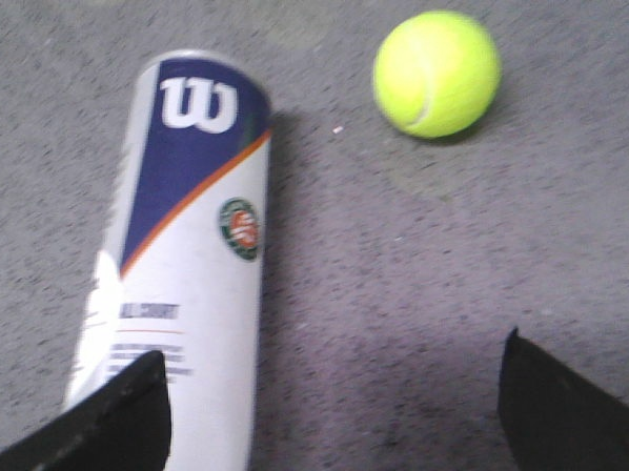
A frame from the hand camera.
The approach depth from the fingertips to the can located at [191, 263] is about 94 millimetres.
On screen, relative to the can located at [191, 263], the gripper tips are lower.
